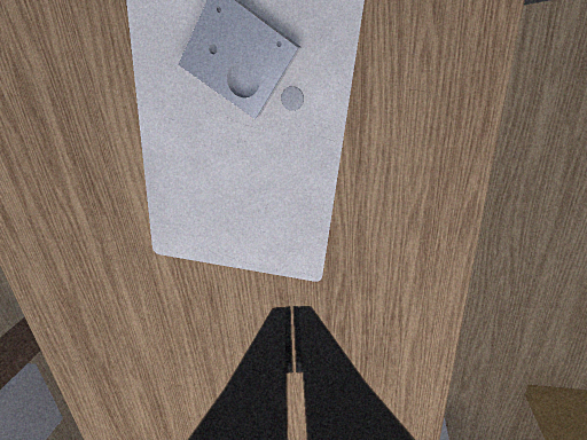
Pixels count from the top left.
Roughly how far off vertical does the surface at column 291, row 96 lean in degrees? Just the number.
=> 90
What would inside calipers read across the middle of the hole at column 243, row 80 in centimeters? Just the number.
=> 3.3
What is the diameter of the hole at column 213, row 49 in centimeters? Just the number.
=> 0.9
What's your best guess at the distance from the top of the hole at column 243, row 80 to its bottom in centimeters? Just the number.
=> 1.1
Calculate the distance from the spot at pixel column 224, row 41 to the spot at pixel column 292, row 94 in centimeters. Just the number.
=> 8.0
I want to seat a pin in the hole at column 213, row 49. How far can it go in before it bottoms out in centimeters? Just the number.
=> 0.7
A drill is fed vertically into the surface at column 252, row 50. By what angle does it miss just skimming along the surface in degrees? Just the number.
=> 90
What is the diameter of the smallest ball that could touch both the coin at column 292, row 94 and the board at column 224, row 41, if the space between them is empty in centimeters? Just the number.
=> 0.7
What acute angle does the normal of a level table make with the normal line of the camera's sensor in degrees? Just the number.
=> 28
